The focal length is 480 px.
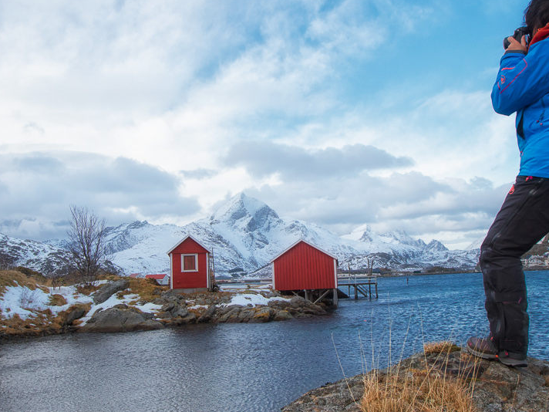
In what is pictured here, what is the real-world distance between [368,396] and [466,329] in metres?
16.0

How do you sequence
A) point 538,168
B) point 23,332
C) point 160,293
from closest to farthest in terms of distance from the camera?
1. point 538,168
2. point 23,332
3. point 160,293

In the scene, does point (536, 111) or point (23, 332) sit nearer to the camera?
point (536, 111)

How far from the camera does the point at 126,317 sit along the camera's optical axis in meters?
25.0

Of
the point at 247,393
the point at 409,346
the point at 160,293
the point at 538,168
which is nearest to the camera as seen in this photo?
the point at 538,168

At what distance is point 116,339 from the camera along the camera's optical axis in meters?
20.3

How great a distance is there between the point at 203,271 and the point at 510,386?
113ft

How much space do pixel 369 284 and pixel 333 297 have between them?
16.7 metres

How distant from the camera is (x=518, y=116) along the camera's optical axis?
3.53 m

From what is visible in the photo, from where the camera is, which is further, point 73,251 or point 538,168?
point 73,251

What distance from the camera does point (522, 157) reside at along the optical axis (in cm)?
336

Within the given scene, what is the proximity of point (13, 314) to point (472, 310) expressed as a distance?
2467 cm

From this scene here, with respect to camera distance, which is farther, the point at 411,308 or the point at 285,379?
the point at 411,308

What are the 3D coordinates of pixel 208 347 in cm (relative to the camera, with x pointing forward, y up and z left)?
(1644, -486, 223)

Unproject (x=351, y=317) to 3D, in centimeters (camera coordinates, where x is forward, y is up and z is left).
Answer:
(2953, -689, -480)

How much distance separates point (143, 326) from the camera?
25005 mm

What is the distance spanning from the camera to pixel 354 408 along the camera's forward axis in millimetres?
3329

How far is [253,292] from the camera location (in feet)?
119

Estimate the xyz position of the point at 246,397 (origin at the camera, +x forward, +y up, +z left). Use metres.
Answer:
(8.03, -3.21, 0.46)

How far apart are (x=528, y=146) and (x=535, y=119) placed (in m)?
0.21

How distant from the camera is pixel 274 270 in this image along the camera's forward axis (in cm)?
3917

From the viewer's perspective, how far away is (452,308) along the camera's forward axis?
102 ft

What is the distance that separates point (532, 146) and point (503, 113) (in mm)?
371
